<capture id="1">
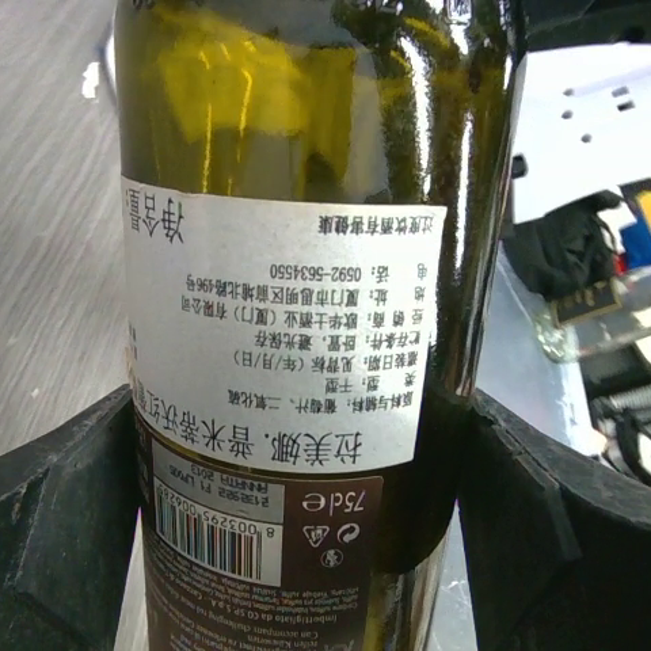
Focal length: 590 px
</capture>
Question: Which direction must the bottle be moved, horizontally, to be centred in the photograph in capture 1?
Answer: Left.

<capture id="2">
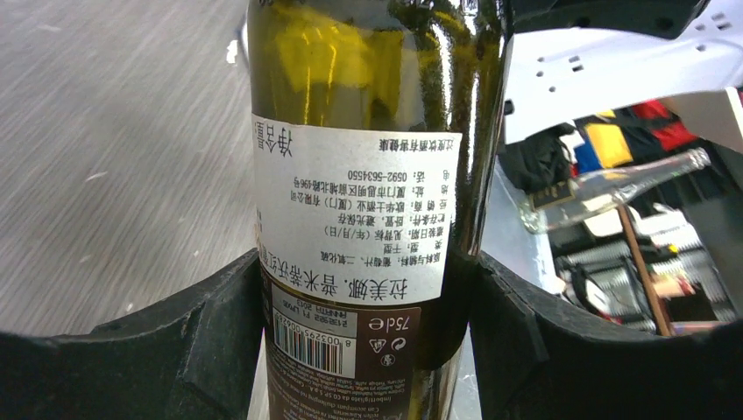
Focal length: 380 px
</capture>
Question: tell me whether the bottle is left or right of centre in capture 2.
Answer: Right.

